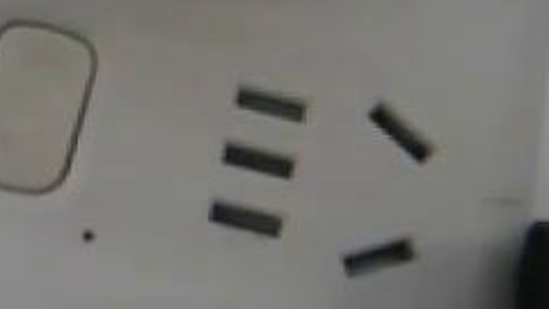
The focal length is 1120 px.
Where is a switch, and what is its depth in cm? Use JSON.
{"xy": [21, 131], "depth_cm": 11.0}
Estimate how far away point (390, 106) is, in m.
0.115
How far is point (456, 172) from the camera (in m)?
0.113
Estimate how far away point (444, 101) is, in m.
0.116
